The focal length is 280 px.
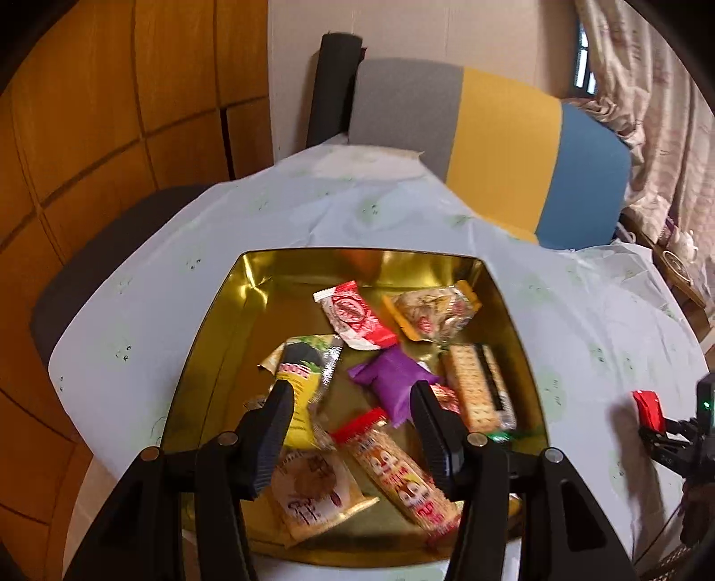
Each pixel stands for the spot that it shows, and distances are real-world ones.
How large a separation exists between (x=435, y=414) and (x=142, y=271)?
45.0cm

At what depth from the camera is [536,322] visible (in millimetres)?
293

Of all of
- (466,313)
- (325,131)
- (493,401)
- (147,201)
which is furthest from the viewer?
(325,131)

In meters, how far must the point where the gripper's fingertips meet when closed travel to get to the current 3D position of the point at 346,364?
0.121

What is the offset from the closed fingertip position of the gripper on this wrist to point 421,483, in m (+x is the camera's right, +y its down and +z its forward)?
(0.048, 0.080, 0.025)

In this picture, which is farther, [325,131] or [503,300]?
[325,131]

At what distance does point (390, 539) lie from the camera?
0.490 ft

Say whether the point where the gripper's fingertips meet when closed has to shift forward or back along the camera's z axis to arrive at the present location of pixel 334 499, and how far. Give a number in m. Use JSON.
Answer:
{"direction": "forward", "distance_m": 0.021}

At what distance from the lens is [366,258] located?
11.67 inches

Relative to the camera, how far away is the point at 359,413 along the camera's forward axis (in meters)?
0.218

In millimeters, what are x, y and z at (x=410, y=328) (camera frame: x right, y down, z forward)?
(54, 14, 246)

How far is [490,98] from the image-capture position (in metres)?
0.621

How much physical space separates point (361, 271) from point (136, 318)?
29.8 centimetres

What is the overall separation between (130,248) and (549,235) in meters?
1.255

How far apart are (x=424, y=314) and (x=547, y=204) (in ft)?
2.969

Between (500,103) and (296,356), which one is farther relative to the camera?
(500,103)

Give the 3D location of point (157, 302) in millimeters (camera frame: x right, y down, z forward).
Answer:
(-256, -13, 301)

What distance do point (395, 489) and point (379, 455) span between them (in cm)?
2.7

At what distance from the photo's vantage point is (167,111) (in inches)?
21.39

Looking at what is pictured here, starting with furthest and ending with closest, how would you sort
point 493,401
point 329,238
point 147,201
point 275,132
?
point 275,132 → point 147,201 → point 329,238 → point 493,401

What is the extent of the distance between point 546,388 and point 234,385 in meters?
0.317

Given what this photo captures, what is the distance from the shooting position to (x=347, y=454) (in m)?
0.187

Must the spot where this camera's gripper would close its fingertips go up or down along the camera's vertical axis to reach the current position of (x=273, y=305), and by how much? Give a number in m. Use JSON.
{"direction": "up", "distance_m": 0.043}

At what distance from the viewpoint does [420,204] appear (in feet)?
1.482

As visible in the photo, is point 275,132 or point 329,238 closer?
point 329,238

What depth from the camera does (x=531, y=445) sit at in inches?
6.39

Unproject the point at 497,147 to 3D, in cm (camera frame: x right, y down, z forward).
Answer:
(49.8, -55.7, 71.6)
